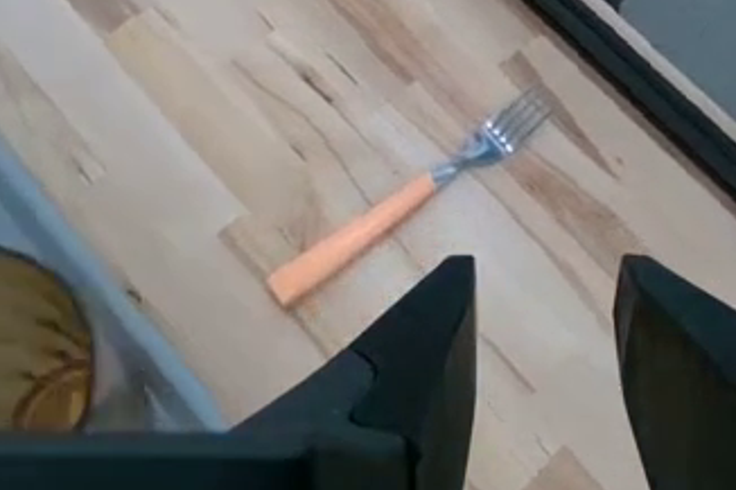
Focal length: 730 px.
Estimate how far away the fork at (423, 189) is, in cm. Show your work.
True span ≈ 20.3 cm
Opposite edges: (277, 295), (547, 102)
Span in the image = √((547 - 277)² + (295 - 102)²) = 332 px
Depth = focal length × true span / span in the image = 730 × 20.3 / 332 = 44.6 cm
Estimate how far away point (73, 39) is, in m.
0.449
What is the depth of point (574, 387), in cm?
40.4
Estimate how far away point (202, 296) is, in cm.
39.8
